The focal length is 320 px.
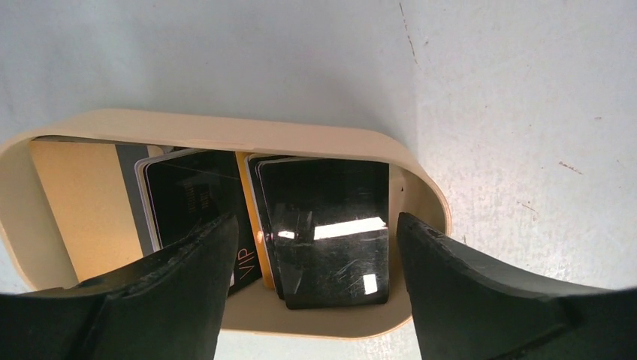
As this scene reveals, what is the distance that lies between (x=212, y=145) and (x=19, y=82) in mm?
108

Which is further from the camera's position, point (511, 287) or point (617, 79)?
point (617, 79)

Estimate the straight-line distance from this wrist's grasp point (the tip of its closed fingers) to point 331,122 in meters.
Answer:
0.048

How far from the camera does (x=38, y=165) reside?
0.131m

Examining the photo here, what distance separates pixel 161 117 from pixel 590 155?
0.704 feet

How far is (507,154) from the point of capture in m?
0.166

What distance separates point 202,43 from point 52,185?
0.088 m

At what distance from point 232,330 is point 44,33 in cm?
16.2

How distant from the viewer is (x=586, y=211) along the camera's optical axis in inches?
7.10

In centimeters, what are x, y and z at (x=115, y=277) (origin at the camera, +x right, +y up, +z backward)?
(-4.9, -2.3, -7.7)

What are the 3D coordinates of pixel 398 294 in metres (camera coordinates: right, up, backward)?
(0.040, -0.058, -0.164)

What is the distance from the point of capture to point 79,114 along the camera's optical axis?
155 millimetres

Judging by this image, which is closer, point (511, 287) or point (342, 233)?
point (511, 287)

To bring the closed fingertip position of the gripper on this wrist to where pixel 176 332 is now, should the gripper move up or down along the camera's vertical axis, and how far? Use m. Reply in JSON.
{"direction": "down", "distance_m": 0.023}

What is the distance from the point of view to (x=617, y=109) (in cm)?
15.5

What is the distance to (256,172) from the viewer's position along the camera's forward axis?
0.141m

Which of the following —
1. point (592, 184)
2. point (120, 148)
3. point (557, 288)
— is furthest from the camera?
point (592, 184)

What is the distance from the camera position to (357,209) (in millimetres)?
145

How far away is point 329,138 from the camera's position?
0.468ft

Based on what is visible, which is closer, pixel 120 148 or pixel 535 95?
pixel 120 148

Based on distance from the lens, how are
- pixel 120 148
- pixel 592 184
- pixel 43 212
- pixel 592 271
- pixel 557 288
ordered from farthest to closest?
pixel 592 271 → pixel 592 184 → pixel 43 212 → pixel 120 148 → pixel 557 288

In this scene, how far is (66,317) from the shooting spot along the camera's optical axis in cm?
4.9

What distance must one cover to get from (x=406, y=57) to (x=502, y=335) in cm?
11.9

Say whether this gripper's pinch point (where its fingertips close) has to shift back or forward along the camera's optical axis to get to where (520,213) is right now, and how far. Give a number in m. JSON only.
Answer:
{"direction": "forward", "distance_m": 0.032}

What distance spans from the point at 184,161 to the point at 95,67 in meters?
0.067

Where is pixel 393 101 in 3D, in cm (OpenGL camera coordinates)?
(3.5, 3.8, -15.4)

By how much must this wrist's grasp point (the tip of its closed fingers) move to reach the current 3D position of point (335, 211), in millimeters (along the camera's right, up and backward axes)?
(8, 4, 5)
